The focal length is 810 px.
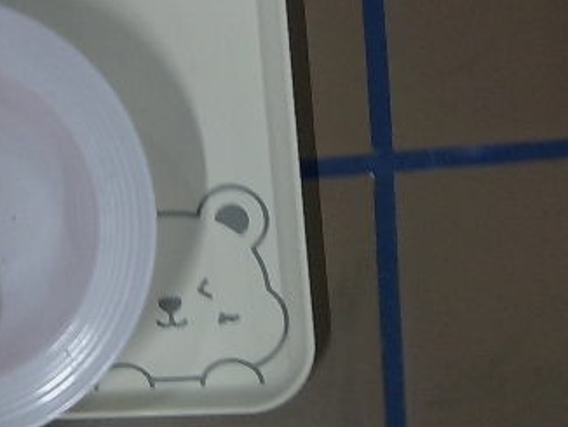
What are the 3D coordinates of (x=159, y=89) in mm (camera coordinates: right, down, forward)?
(-62, -62, 402)

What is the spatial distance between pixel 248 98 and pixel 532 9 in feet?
0.453

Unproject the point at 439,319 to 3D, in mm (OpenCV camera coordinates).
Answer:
(74, 51, 399)

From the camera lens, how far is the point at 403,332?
0.401m

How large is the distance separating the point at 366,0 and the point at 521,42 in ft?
0.243

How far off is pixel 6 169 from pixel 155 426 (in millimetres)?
154

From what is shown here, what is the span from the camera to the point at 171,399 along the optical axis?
41.3 cm

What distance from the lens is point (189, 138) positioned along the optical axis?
402mm

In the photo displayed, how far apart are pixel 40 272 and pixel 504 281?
0.230 m

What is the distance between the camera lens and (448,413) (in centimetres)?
40.2

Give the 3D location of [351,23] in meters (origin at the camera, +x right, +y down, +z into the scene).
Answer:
(0.032, -0.091, 0.391)

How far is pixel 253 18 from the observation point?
0.394m

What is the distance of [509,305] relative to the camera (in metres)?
0.395

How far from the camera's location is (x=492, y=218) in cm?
39.3

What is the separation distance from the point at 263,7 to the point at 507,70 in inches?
4.67

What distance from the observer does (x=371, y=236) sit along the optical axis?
399 mm

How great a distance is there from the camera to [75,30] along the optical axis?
40.3cm

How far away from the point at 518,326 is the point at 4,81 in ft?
0.902
